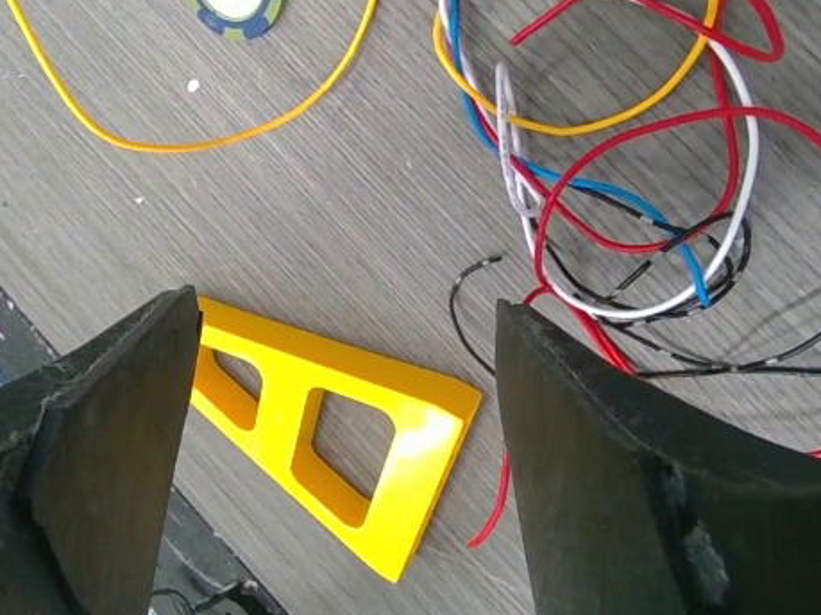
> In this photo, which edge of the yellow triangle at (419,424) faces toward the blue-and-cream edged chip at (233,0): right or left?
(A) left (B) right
(A)
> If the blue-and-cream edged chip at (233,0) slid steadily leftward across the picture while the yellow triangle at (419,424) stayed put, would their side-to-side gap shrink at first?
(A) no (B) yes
(A)
